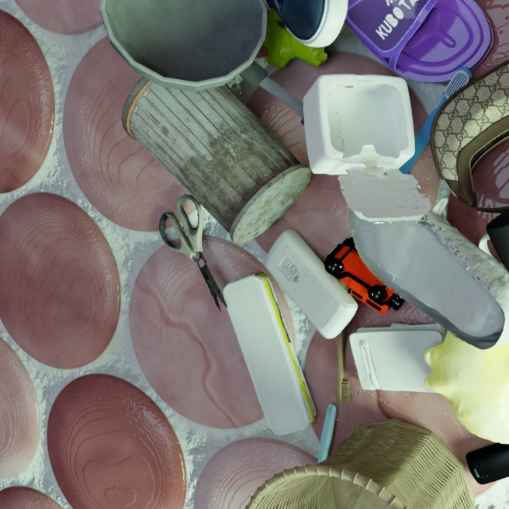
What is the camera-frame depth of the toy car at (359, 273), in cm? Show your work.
Edge pixels: (339, 243), (396, 310)
True span across the line of sight ≈ 10.1 cm
Apparent span = √((396 - 339)² + (310 - 243)²) = 88 px
Focal length ≈ 710 px
Distance = focal length · true span / apparent span = 710 · 10.1 / 88 = 81.5 cm
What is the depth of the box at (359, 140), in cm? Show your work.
Edge pixels: (370, 75), (370, 222)
True span across the line of sight ≈ 15.3 cm
Apparent span = 222 - 75 = 147 px
Distance = focal length · true span / apparent span = 710 · 15.3 / 147 = 73.9 cm
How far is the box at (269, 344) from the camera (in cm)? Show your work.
Edge pixels: (242, 278), (296, 432)
True span across the line of sight ≈ 20.9 cm
Apparent span = √((296 - 242)² + (432 - 278)²) = 163 px
Distance = focal length · true span / apparent span = 710 · 20.9 / 163 = 91.0 cm
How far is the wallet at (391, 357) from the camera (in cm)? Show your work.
Edge pixels: (349, 341), (443, 341)
True span across the line of sight ≈ 11.0 cm
Apparent span = 443 - 349 = 94 px
Distance = focal length · true span / apparent span = 710 · 11.0 / 94 = 83.1 cm
